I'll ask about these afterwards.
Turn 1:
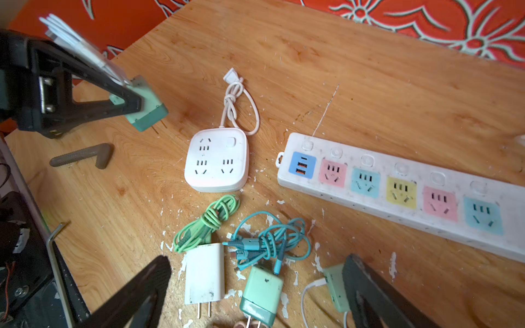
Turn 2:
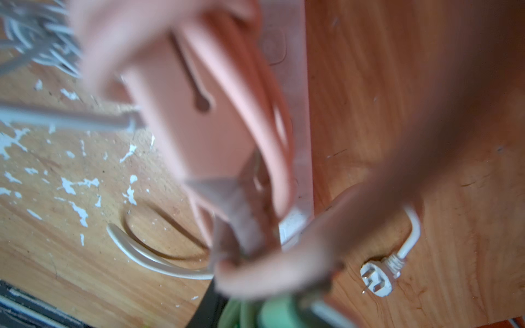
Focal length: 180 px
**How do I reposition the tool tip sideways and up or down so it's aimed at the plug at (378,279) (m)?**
right 0.134, down 0.113

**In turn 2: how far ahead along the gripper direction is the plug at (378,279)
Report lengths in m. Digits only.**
0.060

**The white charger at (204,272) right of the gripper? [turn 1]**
no

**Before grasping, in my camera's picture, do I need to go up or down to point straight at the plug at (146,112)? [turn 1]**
up

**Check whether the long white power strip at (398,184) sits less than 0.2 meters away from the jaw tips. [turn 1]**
no

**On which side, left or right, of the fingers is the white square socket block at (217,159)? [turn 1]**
left

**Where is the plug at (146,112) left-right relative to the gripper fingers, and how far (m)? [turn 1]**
left 0.122

